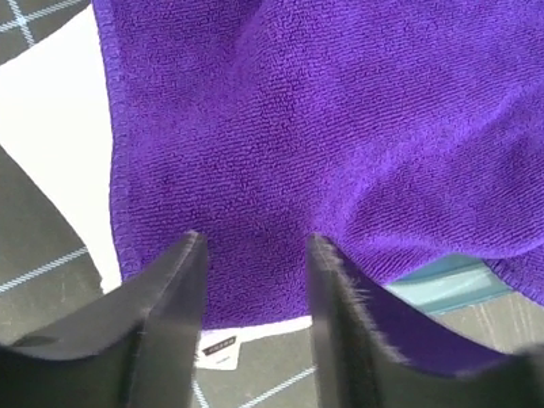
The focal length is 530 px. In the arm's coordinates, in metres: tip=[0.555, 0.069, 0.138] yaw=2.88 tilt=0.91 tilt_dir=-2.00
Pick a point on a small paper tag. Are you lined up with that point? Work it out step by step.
Small paper tag: at (217, 350)
Spot straight below the gripper: (245, 242)
Error right in the picture ≈ -0.006 m
Error up in the picture ≈ -0.041 m
Picture right, in the arm's axes = (cos(yaw), sin(yaw)) = (cos(2.88), sin(2.88)) = (-0.966, 0.259)
Picture up, in the arm's axes = (-sin(yaw), cos(yaw)) = (-0.259, -0.966)
Move = error right * picture right + error up * picture up = -0.006 * (-0.966, 0.259) + (-0.041) * (-0.259, -0.966) = (0.016, 0.038) m
New position = tip + move = (0.555, 0.069) + (0.016, 0.038) = (0.571, 0.107) m
Length of the move = sqrt(0.016^2 + 0.038^2) = 0.041 m
Lined up (within 0.02 m)? 0.041 >= 0.02, so no
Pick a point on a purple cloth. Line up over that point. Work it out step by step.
Purple cloth: at (411, 61)
Spot straight below the gripper: (245, 242)
Error right in the picture ≈ 0.055 m
Error up in the picture ≈ 0.058 m
Picture right, in the arm's axes = (cos(yaw), sin(yaw)) = (cos(2.88), sin(2.88)) = (-0.966, 0.259)
Picture up, in the arm's axes = (-sin(yaw), cos(yaw)) = (-0.259, -0.966)
Move = error right * picture right + error up * picture up = 0.055 * (-0.966, 0.259) + 0.058 * (-0.259, -0.966) = (-0.068, -0.042) m
New position = tip + move = (0.555, 0.069) + (-0.068, -0.042) = (0.487, 0.027) m
Length of the move = sqrt((-0.068)^2 + (-0.042)^2) = 0.080 m
Lined up to begin with (within 0.02 m)? 0.080 >= 0.02, so no
